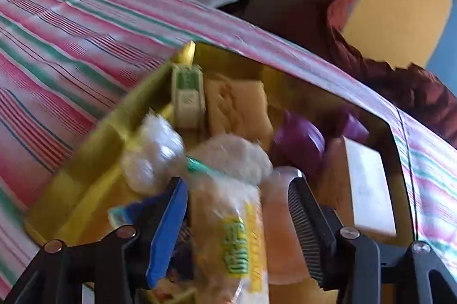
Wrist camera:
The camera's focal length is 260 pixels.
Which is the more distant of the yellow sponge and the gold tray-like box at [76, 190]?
The yellow sponge.

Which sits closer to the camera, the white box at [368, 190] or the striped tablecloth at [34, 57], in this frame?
That would be the white box.

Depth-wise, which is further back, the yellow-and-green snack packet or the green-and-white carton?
The more distant is the green-and-white carton.

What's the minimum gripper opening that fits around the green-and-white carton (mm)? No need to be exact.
31 millimetres wide.

